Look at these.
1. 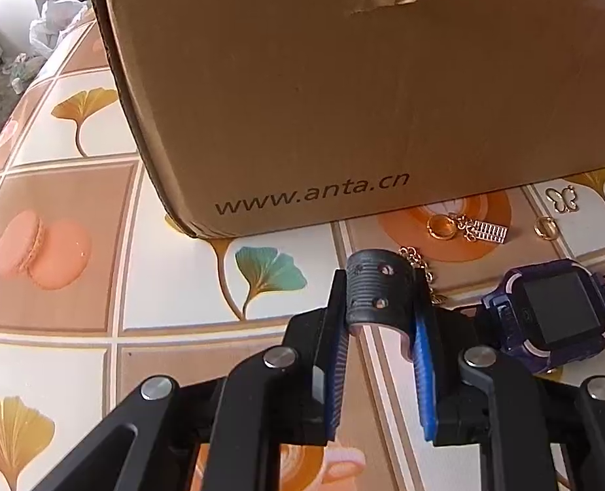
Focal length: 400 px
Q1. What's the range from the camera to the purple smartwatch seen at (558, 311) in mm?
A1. 126

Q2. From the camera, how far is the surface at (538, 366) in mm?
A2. 120

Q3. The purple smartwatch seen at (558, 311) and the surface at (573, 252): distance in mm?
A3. 47

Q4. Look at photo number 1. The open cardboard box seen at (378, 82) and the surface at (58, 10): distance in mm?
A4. 1582

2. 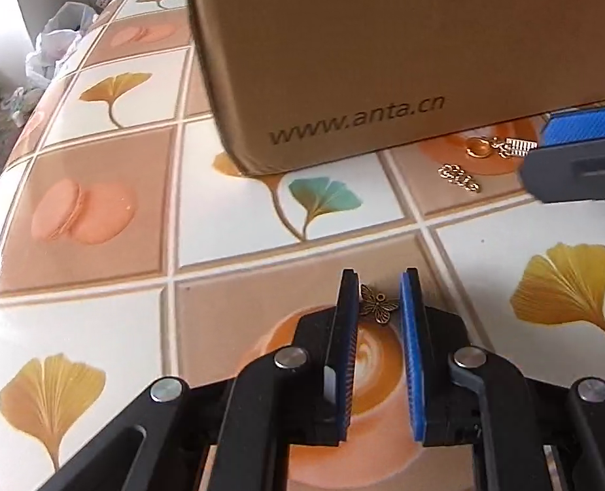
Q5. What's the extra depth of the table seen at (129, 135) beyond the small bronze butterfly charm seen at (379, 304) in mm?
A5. 71

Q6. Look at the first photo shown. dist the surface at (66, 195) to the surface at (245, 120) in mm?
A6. 128

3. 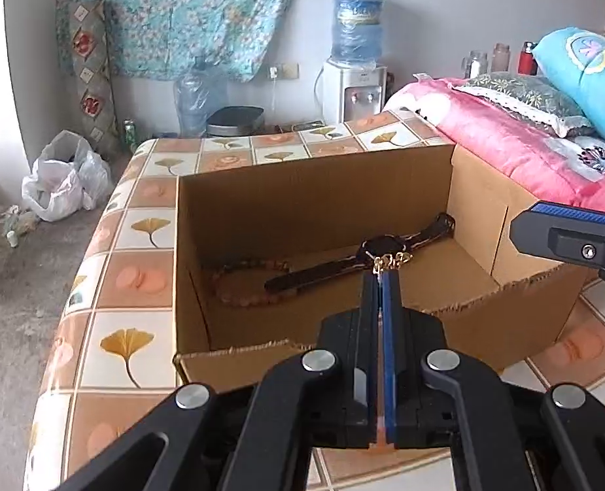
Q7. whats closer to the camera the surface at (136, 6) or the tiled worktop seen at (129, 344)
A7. tiled worktop seen at (129, 344)

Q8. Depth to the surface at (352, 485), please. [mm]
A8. 241

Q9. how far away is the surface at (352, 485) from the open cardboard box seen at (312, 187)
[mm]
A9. 282

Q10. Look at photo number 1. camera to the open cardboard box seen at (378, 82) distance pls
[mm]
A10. 113

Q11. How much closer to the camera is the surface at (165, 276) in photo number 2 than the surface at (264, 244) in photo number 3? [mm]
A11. 283

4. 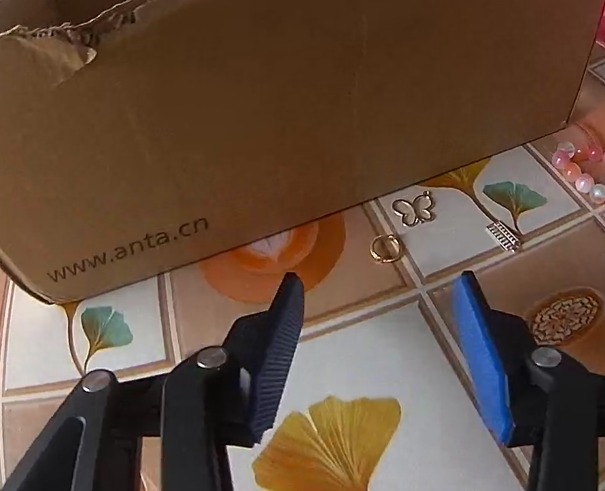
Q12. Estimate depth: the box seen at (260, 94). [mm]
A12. 120

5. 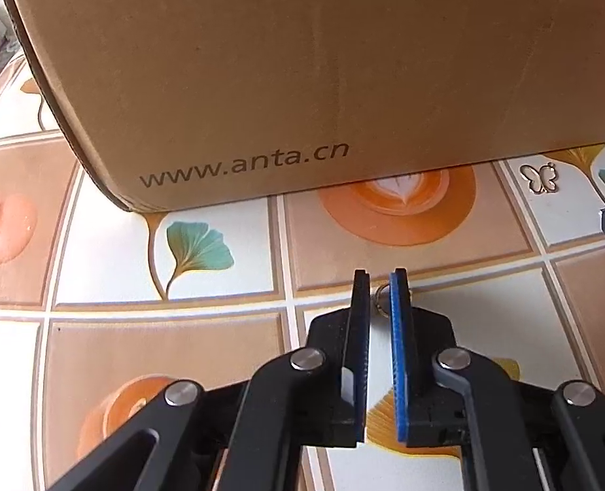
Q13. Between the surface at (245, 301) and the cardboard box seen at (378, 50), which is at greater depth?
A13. surface at (245, 301)

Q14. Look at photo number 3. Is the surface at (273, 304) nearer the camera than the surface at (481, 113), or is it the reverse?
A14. surface at (273, 304)

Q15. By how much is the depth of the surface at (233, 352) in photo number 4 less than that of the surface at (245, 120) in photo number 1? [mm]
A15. 31

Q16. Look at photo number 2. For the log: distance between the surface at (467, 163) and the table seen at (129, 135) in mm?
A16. 177

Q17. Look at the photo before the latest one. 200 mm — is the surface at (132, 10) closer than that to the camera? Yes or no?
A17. Yes.

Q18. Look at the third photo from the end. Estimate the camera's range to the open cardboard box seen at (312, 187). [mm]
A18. 409

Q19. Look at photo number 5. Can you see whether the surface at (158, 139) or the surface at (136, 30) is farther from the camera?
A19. surface at (158, 139)

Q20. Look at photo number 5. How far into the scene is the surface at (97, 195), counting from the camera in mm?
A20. 165

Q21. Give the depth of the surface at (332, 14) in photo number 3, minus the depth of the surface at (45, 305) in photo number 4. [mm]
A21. 1678

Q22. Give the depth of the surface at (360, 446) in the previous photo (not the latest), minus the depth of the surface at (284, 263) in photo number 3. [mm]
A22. -310

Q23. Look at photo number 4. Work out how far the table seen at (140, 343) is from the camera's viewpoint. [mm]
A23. 151

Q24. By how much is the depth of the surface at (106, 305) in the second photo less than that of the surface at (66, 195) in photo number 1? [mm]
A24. 43

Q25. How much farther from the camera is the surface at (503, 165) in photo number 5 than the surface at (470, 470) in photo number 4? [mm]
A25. 54

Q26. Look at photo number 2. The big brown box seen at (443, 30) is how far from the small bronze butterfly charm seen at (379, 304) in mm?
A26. 105

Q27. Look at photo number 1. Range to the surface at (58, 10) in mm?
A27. 1103

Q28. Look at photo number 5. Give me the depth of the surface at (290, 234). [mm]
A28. 150

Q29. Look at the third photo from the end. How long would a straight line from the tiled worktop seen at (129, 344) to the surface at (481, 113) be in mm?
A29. 696

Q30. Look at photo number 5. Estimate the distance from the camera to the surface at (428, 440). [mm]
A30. 71

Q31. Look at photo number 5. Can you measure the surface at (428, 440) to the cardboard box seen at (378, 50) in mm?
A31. 101

